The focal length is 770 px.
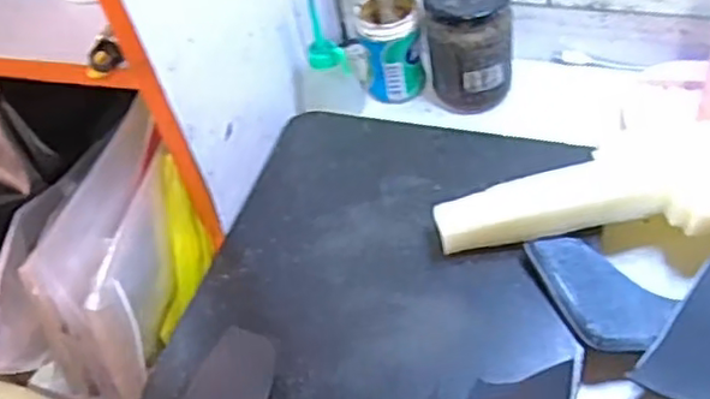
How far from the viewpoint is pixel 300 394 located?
0.458m

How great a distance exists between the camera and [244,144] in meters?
0.570

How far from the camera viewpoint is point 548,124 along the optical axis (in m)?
0.598

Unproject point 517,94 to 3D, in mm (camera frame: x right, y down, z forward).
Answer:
(136, -88, 636)

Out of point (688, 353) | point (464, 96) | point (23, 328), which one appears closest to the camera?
point (688, 353)

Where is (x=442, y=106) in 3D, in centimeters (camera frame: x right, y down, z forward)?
(7.3, -7.7, 63.4)

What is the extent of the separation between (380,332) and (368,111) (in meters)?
0.231

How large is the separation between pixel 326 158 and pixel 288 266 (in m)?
0.097

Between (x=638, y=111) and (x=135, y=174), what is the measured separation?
372 millimetres

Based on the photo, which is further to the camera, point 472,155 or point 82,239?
point 472,155

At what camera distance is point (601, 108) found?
597 millimetres

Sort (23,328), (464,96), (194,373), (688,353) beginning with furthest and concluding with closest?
1. (464,96)
2. (23,328)
3. (194,373)
4. (688,353)

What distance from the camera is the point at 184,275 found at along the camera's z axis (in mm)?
543

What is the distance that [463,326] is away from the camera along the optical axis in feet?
1.534

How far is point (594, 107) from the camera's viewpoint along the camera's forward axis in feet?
1.975

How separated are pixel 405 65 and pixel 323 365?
0.267 metres

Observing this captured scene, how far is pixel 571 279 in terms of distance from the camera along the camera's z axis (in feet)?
1.539

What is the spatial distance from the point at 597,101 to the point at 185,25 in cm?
32.7

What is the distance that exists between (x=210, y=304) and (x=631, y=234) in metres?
0.292

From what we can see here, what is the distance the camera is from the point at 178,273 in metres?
0.541

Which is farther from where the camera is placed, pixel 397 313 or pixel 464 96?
pixel 464 96

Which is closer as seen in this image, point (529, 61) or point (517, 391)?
point (517, 391)

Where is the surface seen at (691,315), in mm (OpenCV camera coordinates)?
(194, 67, 435)
